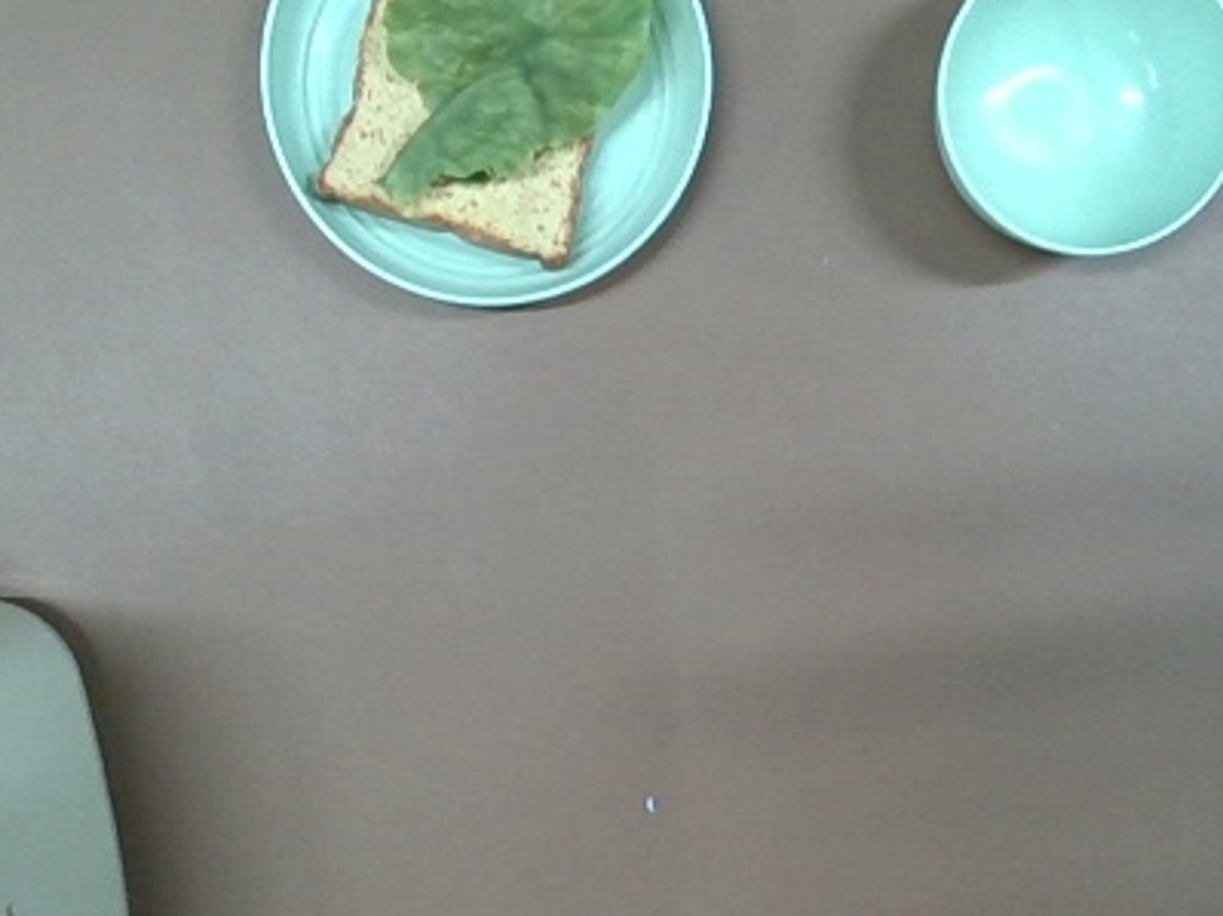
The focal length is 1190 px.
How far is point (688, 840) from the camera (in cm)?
58.0
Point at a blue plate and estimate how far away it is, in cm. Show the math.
Location: (651, 142)
Endpoints: (262, 75), (712, 75)
Size in the image = 712 - 262 = 450 px
Physical size ≈ 20.0 cm
Distance from the camera = focal length × physical size / size in the image = 1190 × 20.0 / 450 = 52.9 cm
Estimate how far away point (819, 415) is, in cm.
56.1
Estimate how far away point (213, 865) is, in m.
0.57
